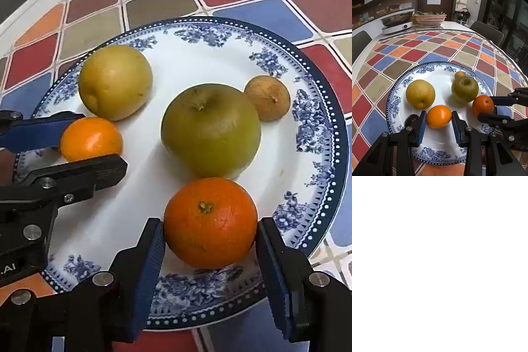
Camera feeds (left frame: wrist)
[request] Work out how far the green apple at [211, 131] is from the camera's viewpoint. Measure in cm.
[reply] 12.3
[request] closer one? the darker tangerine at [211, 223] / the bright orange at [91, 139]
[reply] darker tangerine
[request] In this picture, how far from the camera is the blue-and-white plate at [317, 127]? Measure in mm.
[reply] 153
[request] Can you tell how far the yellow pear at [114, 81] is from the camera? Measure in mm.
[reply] 156
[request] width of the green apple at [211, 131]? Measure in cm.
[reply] 4.7
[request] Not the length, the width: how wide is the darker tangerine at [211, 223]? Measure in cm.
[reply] 3.9
